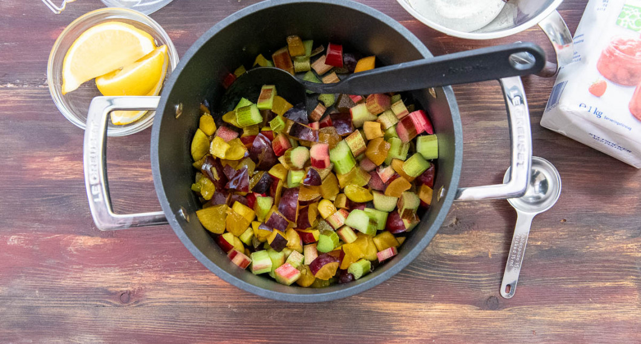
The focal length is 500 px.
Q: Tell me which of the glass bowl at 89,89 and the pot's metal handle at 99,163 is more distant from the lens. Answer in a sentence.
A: The glass bowl, it's more distant.
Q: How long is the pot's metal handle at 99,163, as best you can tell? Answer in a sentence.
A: It comes to about 8.8 cm.
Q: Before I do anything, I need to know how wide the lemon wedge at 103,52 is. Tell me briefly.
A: 4.0 cm
